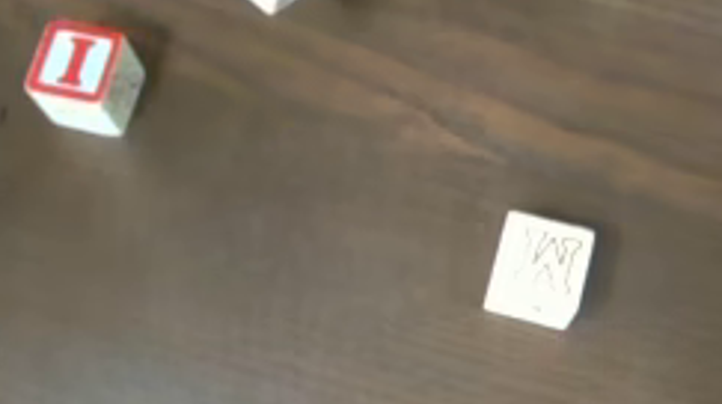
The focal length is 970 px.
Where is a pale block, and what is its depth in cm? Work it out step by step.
Position in the image: (545, 253)
Edges: (528, 318), (553, 220)
Size in pixels = √((553 - 528)² + (318 - 220)²) = 101 px
Actual size ≈ 3.4 cm
Distance = focal length × actual size / size in pixels = 970 × 3.4 / 101 = 32.7 cm
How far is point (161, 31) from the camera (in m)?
0.387
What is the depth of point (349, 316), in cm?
35.2
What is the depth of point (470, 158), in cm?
36.7
